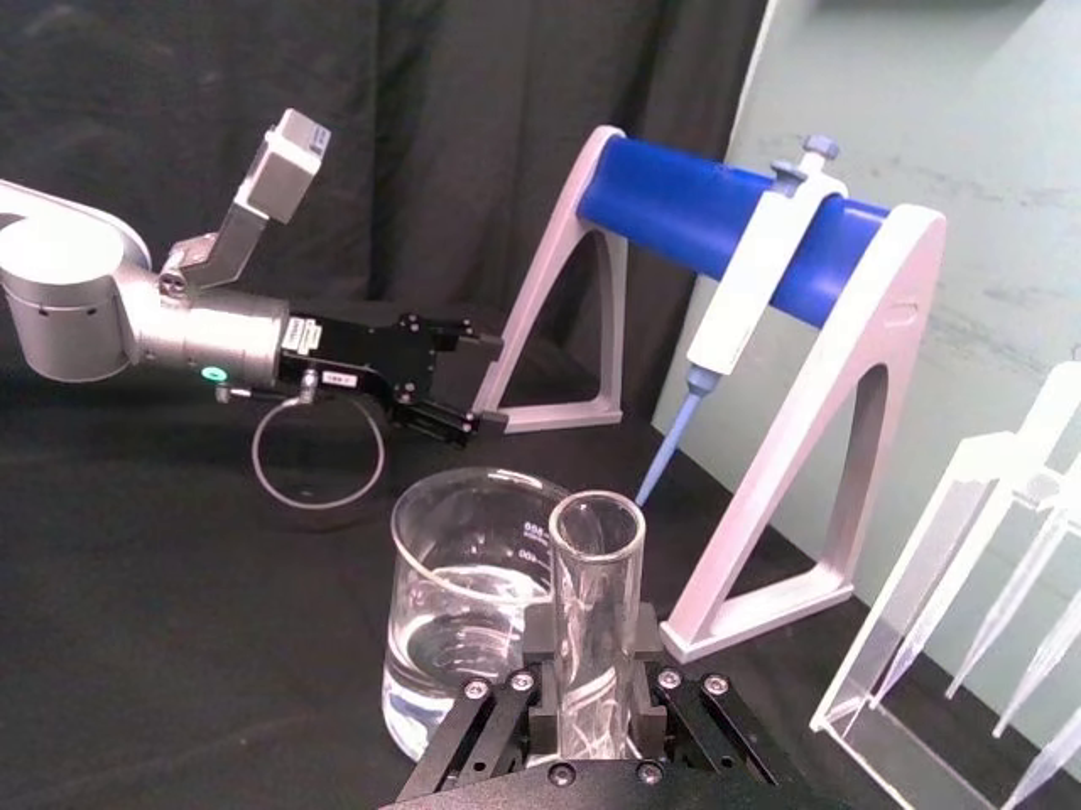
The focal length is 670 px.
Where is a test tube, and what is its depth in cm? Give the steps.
Location: (598, 527)
Opposite edges: (556, 625), (635, 625)
Size in the image = 635 − 556 = 79 px
Physical size ≈ 1.6 cm
Distance = focal length × physical size ÷ size in the image = 670 × 1.6 ÷ 79 = 13.6 cm
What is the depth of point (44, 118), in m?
0.67
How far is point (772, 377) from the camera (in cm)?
92.8
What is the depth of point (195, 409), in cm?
55.5
